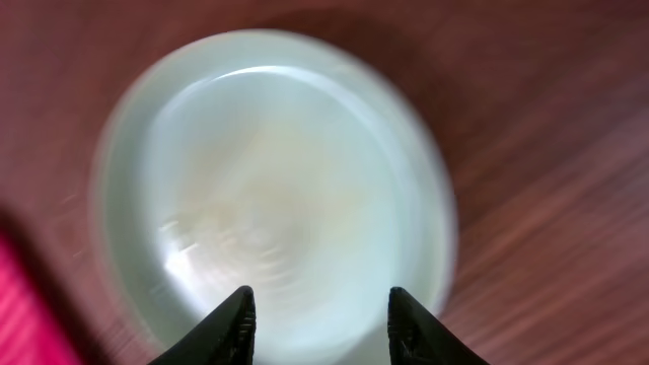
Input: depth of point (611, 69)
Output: 12.5 cm
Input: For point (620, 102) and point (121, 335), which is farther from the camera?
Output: point (121, 335)
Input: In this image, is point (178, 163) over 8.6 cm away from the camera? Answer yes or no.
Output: yes
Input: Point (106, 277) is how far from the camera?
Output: 24.2 cm
